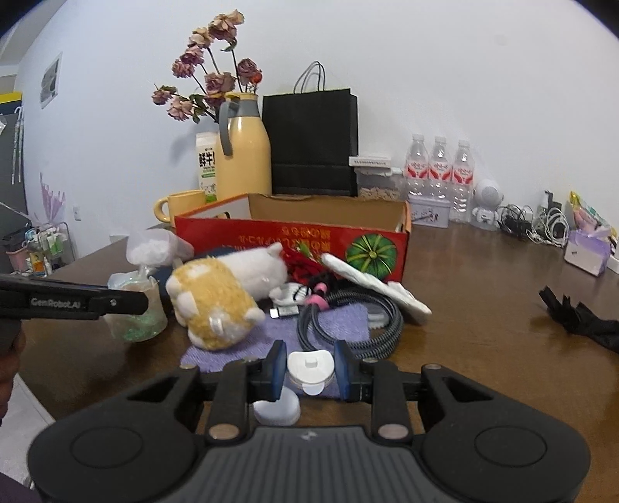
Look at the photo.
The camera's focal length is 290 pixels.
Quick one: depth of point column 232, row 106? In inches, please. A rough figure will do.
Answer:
21 in.
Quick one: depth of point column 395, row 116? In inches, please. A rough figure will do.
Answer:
26 in.
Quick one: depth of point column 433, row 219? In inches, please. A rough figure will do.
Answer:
24 in.
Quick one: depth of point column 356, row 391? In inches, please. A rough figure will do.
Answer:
4 in.
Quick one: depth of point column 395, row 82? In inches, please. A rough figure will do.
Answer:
24 in.
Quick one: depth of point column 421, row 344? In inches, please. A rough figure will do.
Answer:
9 in.
